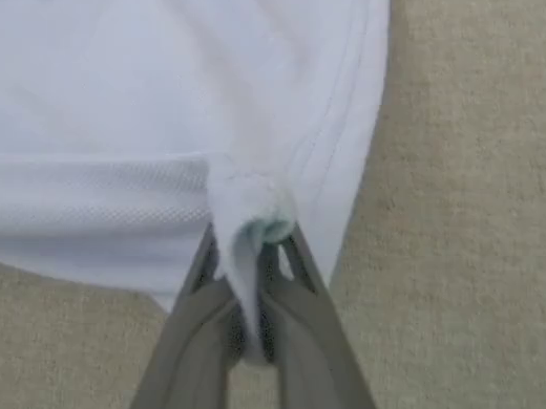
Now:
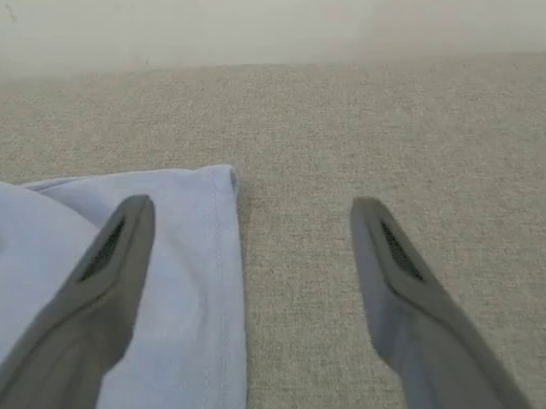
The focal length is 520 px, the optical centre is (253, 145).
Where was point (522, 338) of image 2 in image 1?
out of view
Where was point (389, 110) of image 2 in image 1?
out of view
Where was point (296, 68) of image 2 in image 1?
out of view
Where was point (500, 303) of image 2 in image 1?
out of view
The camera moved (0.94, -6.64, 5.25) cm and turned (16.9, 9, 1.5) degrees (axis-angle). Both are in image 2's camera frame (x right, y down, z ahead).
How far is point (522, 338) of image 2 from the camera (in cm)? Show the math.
Match in image 1: out of view, so can't triangulate
Estimated depth: about 20.2 cm
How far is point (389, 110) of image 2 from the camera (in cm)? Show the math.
Match in image 1: out of view, so can't triangulate
Estimated depth: about 32.3 cm
